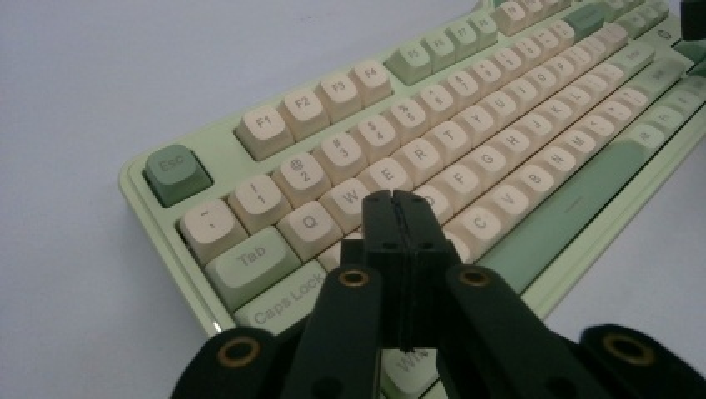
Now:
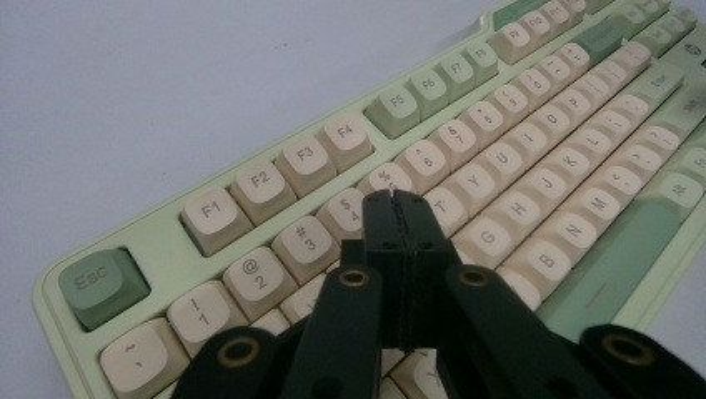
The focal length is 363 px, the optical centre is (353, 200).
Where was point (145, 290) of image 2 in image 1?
[209, 181]
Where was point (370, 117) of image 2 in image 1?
[390, 68]
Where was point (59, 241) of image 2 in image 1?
[120, 160]
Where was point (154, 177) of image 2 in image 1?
[199, 115]
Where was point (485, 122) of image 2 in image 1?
[486, 75]
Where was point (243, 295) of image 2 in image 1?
[292, 184]
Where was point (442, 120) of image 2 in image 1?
[450, 73]
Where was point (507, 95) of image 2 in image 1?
[504, 56]
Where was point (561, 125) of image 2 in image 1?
[550, 82]
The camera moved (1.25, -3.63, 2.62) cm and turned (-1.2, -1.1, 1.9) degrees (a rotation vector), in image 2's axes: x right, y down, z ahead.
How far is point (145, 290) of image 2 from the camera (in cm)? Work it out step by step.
Same point in image 1: (209, 181)
Lens distortion: small
With the camera's turn undone = (209, 181) rotated by (1.2, 1.1, -1.9) degrees = (216, 178)
Shift in y = 178 − 290 = -112 px
Pixels from centre = 178 − 200 = -22 px
Depth = (focal length × move down − pixels from centre × move ahead) / shift = (363 × (-3.63) − (-22) × 2.62) / (-112) = (-1317.69 − (-57.64)) / (-112) = -1260.05 / (-112) = 11.3 cm
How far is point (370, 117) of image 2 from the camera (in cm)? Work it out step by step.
Same point in image 1: (390, 68)
Lens distortion: small
With the camera's turn undone = (390, 68) rotated by (1.2, 1.1, -1.9) degrees = (393, 58)
Shift in y = 58 − 117 = -59 px
Pixels from centre = 58 − 200 = -142 px
Depth = (focal length × move down − pixels from centre × move ahead) / shift = (363 × (-3.63) − (-142) × 2.62) / (-59) = (-1317.69 − (-372.04)) / (-59) = -945.65 / (-59) = 16.0 cm
